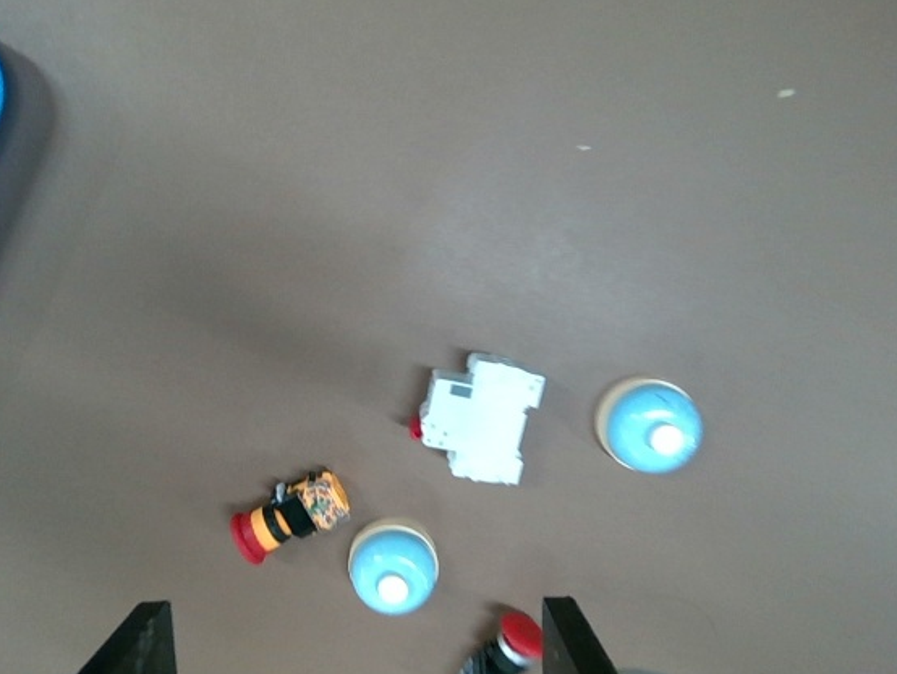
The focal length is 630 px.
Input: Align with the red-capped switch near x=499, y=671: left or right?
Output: right
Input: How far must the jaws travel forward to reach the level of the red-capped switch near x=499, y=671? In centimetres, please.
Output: 26.1
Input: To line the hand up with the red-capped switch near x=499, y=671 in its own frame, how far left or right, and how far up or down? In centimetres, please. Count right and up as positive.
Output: [8.5, -17.8]
